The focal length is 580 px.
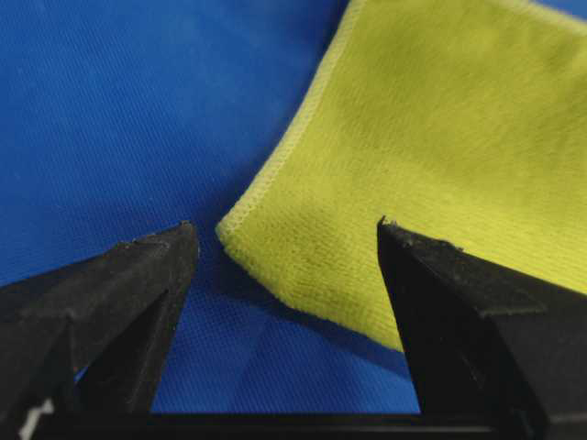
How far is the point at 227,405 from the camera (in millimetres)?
183

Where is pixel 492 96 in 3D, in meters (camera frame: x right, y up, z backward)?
(0.079, 0.045, -0.220)

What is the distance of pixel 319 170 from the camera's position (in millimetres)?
209

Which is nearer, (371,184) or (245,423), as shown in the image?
(245,423)

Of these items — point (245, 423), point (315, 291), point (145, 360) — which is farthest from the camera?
point (315, 291)

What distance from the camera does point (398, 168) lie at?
0.21m

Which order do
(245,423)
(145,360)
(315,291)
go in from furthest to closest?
(315,291) → (145,360) → (245,423)

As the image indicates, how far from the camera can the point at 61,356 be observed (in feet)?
0.29

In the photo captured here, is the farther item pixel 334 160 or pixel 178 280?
pixel 334 160

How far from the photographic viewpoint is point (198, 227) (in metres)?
0.20

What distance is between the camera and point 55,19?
9.12 inches

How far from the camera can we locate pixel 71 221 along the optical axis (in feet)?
0.66

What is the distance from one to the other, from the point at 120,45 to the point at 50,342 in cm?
16.6

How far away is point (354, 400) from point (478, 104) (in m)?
0.12

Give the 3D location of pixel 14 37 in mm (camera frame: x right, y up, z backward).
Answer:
(-106, 70, -228)

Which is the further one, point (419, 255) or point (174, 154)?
point (174, 154)

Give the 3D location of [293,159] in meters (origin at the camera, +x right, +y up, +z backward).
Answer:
(0.004, 0.021, -0.210)

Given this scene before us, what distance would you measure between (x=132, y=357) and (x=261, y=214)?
81 millimetres

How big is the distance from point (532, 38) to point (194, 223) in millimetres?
150

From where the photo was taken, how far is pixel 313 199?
0.671 feet

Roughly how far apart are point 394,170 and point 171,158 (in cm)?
8.1

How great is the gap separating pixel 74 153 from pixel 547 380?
6.91 inches

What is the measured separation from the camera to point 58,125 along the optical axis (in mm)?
215
